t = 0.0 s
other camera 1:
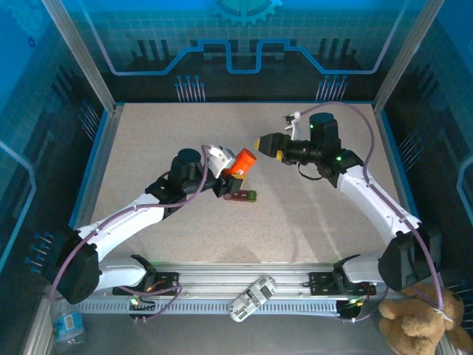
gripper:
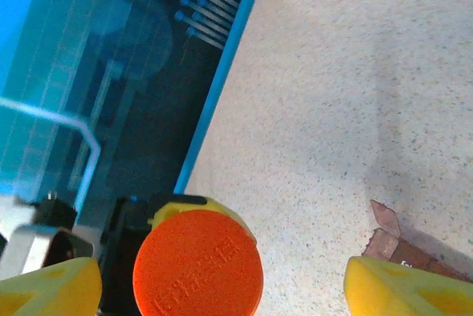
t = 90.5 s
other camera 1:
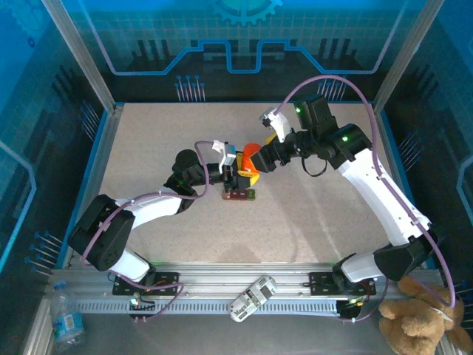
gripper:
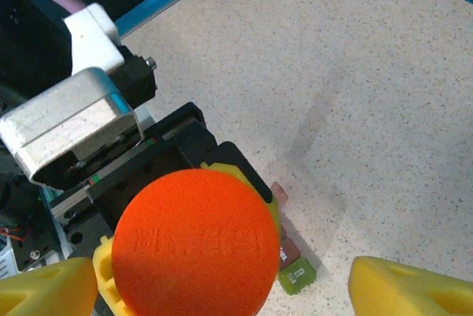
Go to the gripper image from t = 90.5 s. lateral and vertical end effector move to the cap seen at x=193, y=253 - 8 millimeters to the left; 7 millimeters up
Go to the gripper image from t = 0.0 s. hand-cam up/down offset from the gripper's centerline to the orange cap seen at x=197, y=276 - 20 millimeters down
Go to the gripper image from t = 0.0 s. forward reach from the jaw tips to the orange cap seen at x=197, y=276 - 17 millimeters
